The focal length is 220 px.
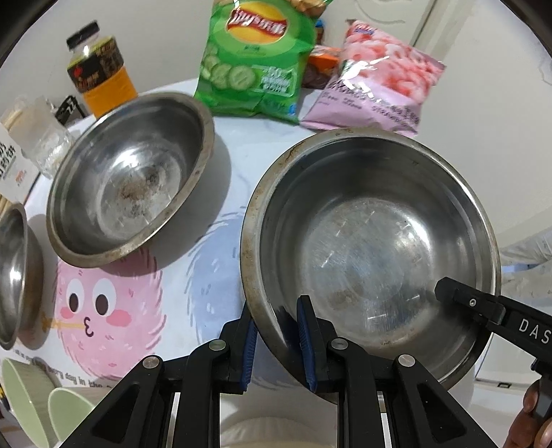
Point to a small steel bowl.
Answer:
[11,274]

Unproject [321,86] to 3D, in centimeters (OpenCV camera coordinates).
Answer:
(6.1, -19.3, 26.1)

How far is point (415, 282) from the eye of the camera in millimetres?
148

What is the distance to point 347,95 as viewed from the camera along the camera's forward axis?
20.3cm

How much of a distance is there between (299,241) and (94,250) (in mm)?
201

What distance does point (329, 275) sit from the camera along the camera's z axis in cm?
15.6

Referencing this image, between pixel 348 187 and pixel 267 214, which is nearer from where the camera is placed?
pixel 267 214

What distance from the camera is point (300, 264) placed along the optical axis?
15.7 cm

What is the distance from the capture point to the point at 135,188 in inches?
8.64

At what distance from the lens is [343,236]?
0.166 meters

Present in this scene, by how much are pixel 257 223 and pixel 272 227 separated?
0.023 m

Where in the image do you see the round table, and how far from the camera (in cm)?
(234, 144), 25.7 cm

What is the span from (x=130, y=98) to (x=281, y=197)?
11.26 inches

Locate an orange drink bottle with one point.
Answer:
[100,72]

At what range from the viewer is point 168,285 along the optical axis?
0.191 metres

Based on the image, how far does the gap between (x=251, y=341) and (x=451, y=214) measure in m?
0.171

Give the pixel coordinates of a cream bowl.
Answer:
(277, 439)

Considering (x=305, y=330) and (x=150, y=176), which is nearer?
(x=305, y=330)

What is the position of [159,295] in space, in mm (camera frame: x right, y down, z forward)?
(-115, 67, 187)

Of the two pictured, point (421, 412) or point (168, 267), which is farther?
point (168, 267)

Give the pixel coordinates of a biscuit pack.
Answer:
[7, 162]

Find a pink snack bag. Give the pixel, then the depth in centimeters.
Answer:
[374,79], 19.3 centimeters

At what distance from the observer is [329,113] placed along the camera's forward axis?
0.702ft
